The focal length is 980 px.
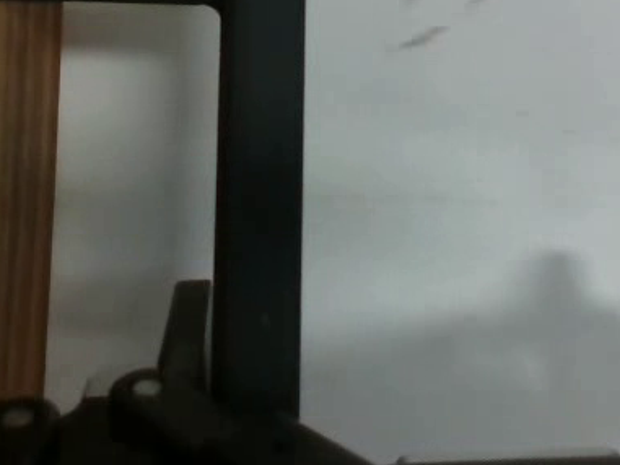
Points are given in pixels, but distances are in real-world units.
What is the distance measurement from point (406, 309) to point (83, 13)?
10.2cm

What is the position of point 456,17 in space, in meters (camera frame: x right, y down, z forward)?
(0.034, -0.050, 0.227)

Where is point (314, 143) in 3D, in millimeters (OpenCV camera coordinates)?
(1, -20, 224)

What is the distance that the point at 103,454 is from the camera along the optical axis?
131 mm

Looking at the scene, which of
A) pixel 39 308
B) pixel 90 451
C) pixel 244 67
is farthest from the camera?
pixel 39 308

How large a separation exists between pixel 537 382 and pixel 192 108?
0.325 ft

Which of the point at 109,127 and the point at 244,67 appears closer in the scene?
the point at 244,67

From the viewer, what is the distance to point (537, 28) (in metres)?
0.227

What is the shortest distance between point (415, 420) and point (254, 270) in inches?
3.38

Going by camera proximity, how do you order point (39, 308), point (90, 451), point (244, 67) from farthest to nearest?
1. point (39, 308)
2. point (244, 67)
3. point (90, 451)

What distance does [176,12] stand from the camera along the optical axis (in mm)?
230

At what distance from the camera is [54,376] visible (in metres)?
0.222

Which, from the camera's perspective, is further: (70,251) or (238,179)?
(70,251)

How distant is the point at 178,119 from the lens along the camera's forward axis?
0.227 meters

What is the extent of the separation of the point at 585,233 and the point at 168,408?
126mm

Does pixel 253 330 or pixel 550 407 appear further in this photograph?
pixel 550 407

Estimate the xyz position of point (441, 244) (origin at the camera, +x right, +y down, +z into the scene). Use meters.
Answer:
(0.030, 0.003, 0.223)

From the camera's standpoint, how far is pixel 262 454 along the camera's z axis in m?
0.113

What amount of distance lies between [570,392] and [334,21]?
3.86 inches

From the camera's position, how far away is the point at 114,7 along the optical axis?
230mm

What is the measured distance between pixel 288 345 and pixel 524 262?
3.60 inches

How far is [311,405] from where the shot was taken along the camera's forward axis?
220 millimetres

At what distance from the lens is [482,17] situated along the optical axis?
22.7 centimetres
